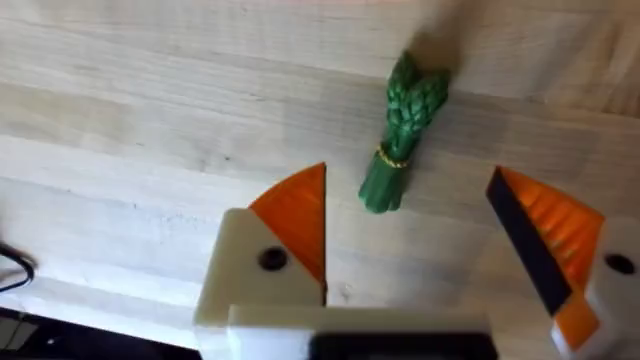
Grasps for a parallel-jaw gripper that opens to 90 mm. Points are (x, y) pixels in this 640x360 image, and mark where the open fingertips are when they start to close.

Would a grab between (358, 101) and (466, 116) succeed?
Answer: Yes

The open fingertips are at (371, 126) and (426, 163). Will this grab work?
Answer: Yes

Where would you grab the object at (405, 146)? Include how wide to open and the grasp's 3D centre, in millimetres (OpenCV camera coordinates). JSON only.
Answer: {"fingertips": [[365, 127], [432, 146]], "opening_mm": 43, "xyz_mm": [51, -29, 227]}

